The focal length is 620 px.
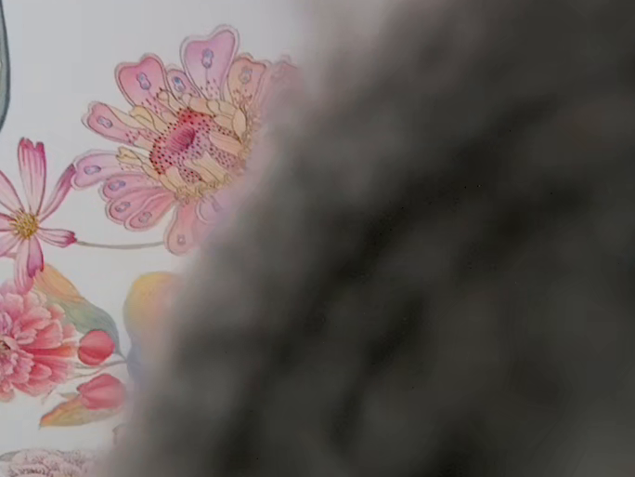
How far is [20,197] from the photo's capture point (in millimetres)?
385

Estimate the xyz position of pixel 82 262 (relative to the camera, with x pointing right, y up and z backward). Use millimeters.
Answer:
(-162, -15, -424)

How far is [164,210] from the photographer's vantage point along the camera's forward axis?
15.99 inches

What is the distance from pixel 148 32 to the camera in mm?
334

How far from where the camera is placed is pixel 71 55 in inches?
13.20

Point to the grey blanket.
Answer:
(587, 286)

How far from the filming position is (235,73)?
1.169 ft

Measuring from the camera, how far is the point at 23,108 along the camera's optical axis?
35.0 cm

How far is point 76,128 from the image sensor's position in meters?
0.362

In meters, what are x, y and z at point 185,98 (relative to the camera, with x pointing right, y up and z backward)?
(-0.077, 0.076, -0.360)

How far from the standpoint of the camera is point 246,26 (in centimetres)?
34.0
